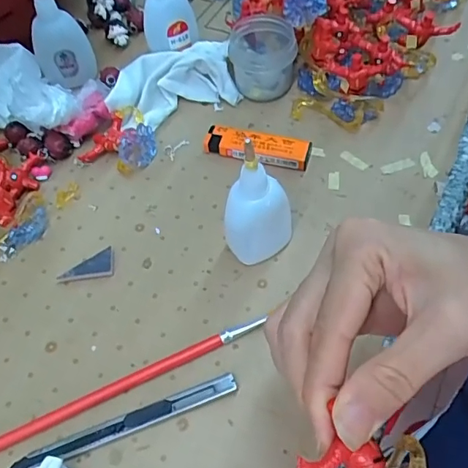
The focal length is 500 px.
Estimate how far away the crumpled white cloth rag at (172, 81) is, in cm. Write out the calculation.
Endpoints: (104, 102), (228, 69)
Physical span ~ 10.5 cm
Span in pixels = sqrt((228 - 104)**2 + (102 - 69)**2) = 128 px
Distance = focal length * physical span / span in pixels = 500 * 10.5 / 128 = 41.0 cm
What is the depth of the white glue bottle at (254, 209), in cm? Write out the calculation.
Endpoints: (249, 138), (248, 265)
Physical span ~ 7.7 cm
Span in pixels = sqrt((249 - 248)**2 + (265 - 138)**2) = 127 px
Distance = focal length * physical span / span in pixels = 500 * 7.7 / 127 = 30.3 cm
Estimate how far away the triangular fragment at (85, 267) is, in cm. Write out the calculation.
Endpoints: (58, 282), (113, 250)
Physical span ~ 4.4 cm
Span in pixels = sqrt((113 - 58)**2 + (282 - 250)**2) = 64 px
Distance = focal length * physical span / span in pixels = 500 * 4.4 / 64 = 34.4 cm
